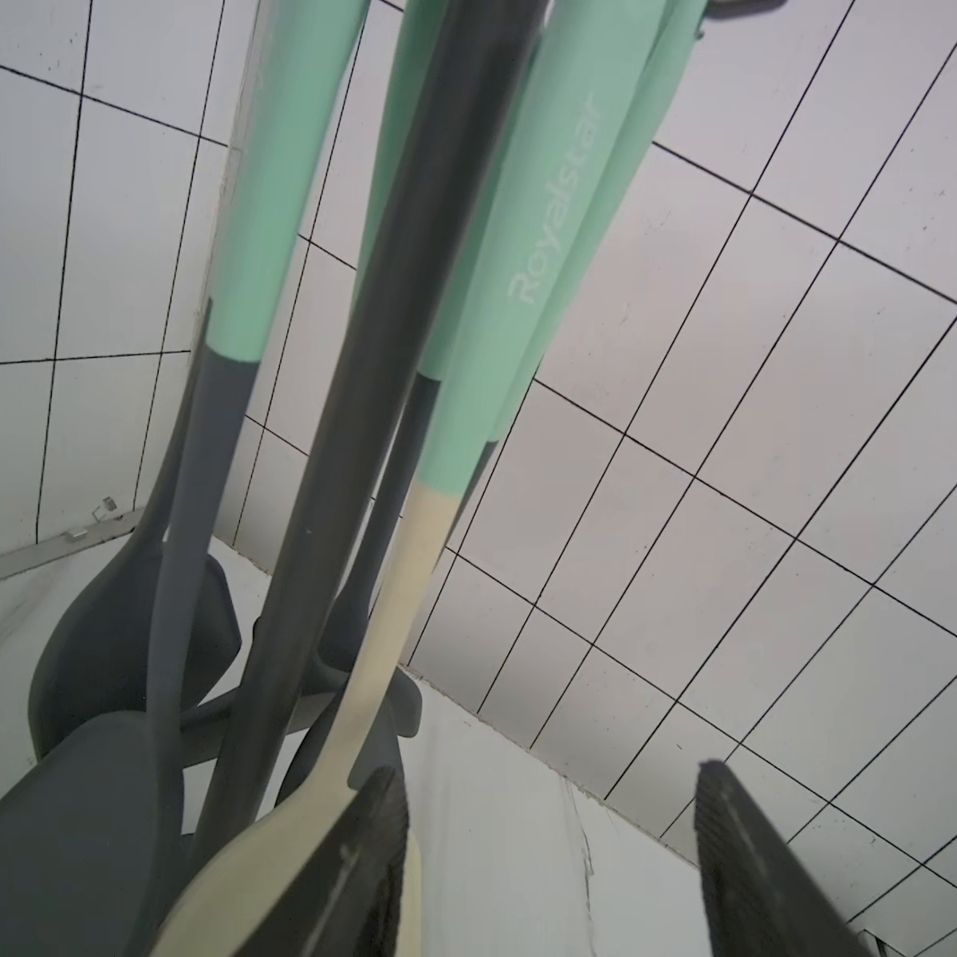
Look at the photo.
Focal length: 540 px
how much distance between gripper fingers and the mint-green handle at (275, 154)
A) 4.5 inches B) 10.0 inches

A

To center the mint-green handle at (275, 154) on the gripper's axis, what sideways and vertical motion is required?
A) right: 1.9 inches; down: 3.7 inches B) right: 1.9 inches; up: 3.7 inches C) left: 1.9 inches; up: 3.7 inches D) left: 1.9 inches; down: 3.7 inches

C

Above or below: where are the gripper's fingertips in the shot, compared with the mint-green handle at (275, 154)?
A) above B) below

B

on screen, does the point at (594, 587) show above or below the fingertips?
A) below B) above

B

